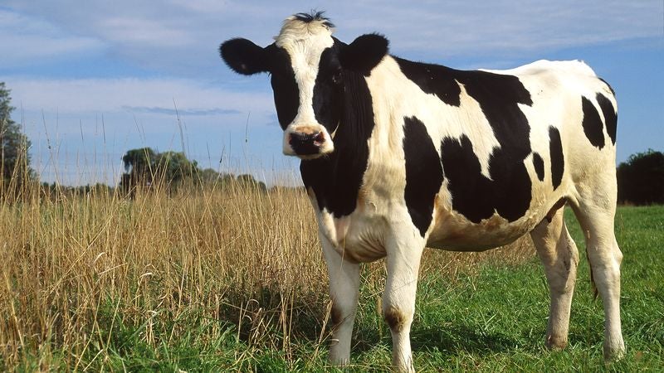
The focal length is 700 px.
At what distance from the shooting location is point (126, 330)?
483 cm

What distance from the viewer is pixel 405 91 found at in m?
5.32

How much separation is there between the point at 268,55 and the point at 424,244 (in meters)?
1.79

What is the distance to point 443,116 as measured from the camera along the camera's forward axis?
543 centimetres

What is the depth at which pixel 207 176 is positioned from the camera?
10414mm

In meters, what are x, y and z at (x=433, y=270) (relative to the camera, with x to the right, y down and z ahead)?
(1.35, 1.12, 9.35)

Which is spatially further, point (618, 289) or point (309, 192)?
point (618, 289)

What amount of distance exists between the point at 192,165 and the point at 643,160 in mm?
37159

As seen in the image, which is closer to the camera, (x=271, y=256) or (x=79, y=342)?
(x=79, y=342)

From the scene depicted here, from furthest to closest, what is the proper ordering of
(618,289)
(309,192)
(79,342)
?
(618,289) → (309,192) → (79,342)

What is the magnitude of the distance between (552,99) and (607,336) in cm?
214

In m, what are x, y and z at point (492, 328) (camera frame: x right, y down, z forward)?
(1.55, 1.38, 6.78)

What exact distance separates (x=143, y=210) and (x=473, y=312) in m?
3.59

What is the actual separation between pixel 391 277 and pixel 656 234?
12.3 m

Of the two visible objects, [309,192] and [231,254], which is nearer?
[309,192]

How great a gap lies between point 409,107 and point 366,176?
0.66 metres

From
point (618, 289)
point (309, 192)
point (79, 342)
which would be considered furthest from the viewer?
point (618, 289)

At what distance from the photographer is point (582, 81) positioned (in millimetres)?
6711

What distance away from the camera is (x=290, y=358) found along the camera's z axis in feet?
16.9

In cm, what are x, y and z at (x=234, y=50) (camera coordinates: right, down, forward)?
(-74, -104, 534)

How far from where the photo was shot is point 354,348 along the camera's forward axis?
616 cm

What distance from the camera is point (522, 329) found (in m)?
7.05

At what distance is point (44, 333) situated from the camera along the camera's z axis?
15.0ft
